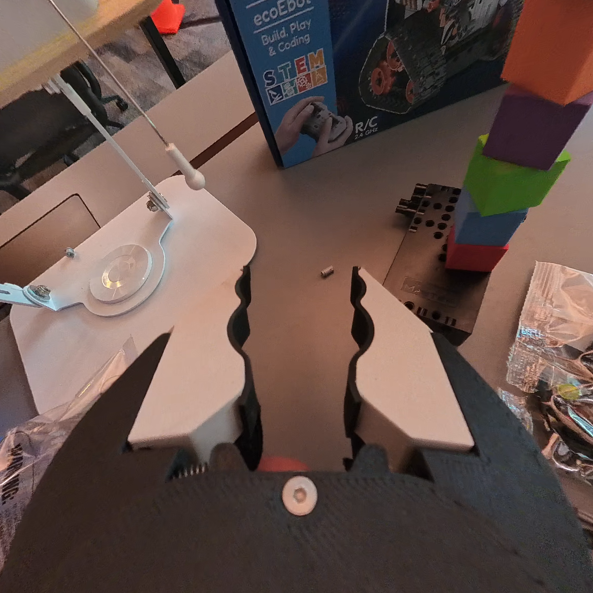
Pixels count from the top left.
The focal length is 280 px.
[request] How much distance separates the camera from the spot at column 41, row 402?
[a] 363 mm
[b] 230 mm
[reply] [b]
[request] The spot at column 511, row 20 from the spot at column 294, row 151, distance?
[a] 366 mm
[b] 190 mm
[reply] [b]
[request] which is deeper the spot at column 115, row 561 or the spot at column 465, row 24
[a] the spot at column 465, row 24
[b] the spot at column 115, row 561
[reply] [a]
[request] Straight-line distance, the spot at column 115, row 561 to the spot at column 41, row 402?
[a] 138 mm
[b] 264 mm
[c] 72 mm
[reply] [b]
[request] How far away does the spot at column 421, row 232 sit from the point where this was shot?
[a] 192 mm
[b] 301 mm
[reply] [a]
